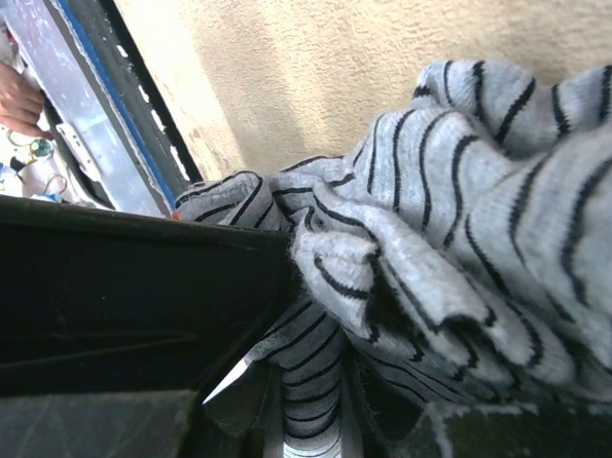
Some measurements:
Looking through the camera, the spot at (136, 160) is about 31 centimeters away.
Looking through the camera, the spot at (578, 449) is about 3 centimeters away.
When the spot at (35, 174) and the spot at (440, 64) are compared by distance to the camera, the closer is the spot at (440, 64).
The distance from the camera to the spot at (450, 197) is 7 centimeters.
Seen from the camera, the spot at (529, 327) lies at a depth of 6 centimeters.
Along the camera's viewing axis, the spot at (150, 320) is 9 centimeters out.
